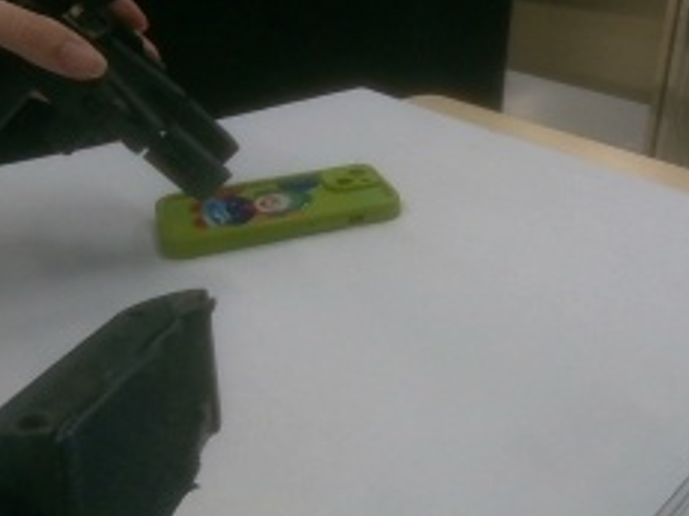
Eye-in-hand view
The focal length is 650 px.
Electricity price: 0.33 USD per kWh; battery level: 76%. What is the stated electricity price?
The stated electricity price is 0.33 USD per kWh.
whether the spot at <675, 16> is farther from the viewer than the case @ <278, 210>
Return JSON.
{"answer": true}
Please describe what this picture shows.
A green phone case with a colourful design lies on a white tabletop, with a hand holding a dark device above it and a dark gripper part in the foreground.
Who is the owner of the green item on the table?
The photo cannot tell that.
